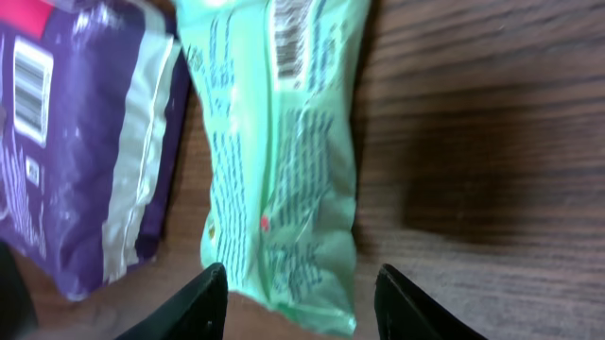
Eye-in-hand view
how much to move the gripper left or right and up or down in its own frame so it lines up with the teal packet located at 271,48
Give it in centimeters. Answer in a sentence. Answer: It's 0.8 centimeters to the left and 6.6 centimeters up in the gripper's frame.
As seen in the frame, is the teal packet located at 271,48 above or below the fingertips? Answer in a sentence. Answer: The teal packet located at 271,48 appears above the fingertips in the frame.
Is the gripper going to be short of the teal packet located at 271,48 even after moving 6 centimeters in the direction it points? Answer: No.
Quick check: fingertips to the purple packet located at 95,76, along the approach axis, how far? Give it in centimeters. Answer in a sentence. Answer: The purple packet located at 95,76 lies ahead of the gripper tips, along the gripper axis, by 3.7 centimeters.
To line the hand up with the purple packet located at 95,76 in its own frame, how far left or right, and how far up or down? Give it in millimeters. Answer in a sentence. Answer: The gripper should go 71 millimeters to the left and 57 millimeters up.
